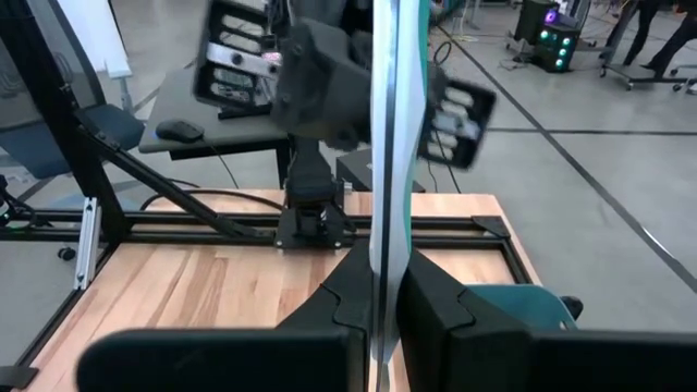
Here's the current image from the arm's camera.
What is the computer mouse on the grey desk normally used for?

It is normally used to move a pointer and select items on a computer screen.

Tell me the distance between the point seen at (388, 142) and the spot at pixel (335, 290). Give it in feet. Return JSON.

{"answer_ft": 0.1}

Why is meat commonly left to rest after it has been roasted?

Resting allows the juices to redistribute, so that less liquid is lost when the meat is carved.

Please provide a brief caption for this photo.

Robot workstation with a wooden tabletop

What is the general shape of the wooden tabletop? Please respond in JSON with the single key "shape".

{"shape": "rectangular"}

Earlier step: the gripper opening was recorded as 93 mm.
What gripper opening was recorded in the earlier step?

The recorded gripper opening was 93 mm.

